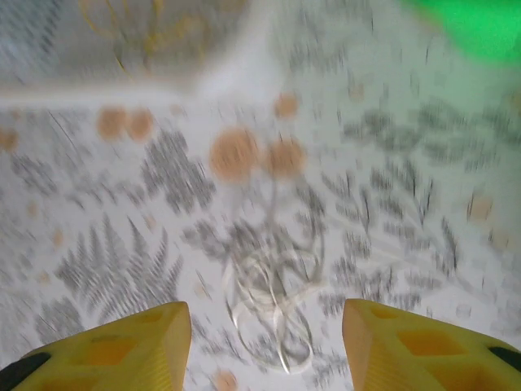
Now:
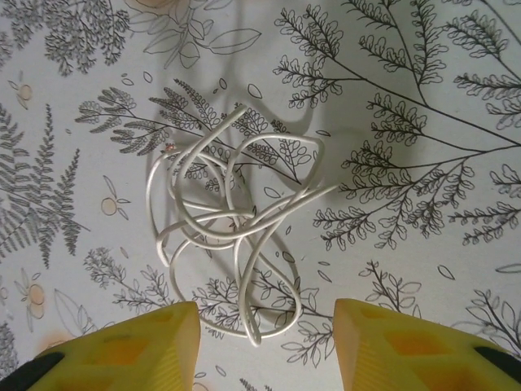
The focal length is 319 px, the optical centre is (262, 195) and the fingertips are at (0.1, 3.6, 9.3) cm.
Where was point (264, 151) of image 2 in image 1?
[290, 261]
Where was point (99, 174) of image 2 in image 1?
[193, 270]
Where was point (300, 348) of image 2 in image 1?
[313, 377]
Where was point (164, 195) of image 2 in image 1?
[233, 284]
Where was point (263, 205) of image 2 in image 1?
[289, 291]
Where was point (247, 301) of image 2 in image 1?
[282, 347]
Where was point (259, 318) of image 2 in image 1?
[288, 358]
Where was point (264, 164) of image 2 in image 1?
[290, 268]
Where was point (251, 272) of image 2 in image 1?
[284, 330]
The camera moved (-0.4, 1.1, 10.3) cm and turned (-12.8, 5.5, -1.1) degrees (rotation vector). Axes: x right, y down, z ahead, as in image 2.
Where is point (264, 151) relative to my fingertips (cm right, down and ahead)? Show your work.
In image 1: (290, 261)
Lens distortion: small
Without the rotation = (290, 261) rotated by (12.8, -5.5, 1.1) degrees = (258, 189)
Shift in y = 189 - 151 = 38 px
Pixels from centre = 189 - 195 = -6 px
Depth = (focal length * move down - pixels from centre * move ahead) / shift = (319 * 1.1 - (-6) * 10.3) / 38 = (350.9 - (-61.8)) / 38 = 412.7 / 38 = 10.9 cm
Right of the camera = (x - centre x) * depth / focal length = (264 - 262) * 10.9 / 319 = 0.1 cm
Down from the camera = (y - centre y) * depth / focal length = (151 - 195) * 10.9 / 319 = -1.5 cm
Offset = (right, down, depth) - fingertips = (0.1, -1.5, 10.9) - (0.1, 3.6, 9.3) = (0.0, -5.1, 1.6) cm
Would the fingertips close on that exact spot? no
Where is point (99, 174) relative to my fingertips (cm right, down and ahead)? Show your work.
In image 1: (193, 270)
Lens distortion: small
Without the rotation = (193, 270) rotated by (12.8, -5.5, 1.1) degrees = (162, 197)
Shift in x = 162 - 99 = 63 px
Pixels from centre = 162 - 262 = -100 px
Depth = (focal length * move right - pixels from centre * move ahead) / shift = (319 * (-0.4) - (-100) * 10.3) / 63 = (-127.6 - (-1030)) / 63 = 902.4 / 63 = 14.3 cm
Right of the camera = (x - centre x) * depth / focal length = (99 - 262) * 14.3 / 319 = -7.3 cm
Down from the camera = (y - centre y) * depth / focal length = (174 - 195) * 14.3 / 319 = -0.9 cm
Offset = (right, down, depth) - fingertips = (-7.3, -0.9, 14.3) - (0.1, 3.6, 9.3) = (-7.4, -4.5, 5.0) cm
Would the fingertips close on that exact spot? no
